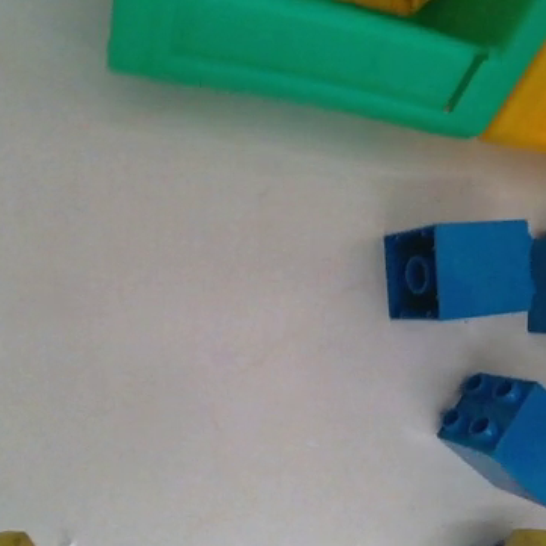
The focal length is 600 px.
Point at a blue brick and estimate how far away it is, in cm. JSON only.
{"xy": [448, 269], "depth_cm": 19.3}
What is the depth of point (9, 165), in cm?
17.7
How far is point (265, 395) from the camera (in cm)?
20.8
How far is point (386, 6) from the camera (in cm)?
20.9
